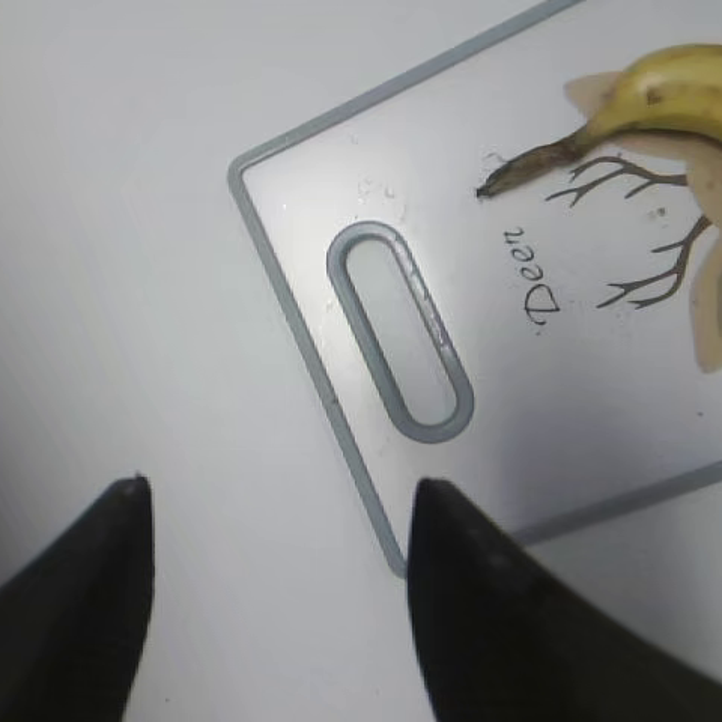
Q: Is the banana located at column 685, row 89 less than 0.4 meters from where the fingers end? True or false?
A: true
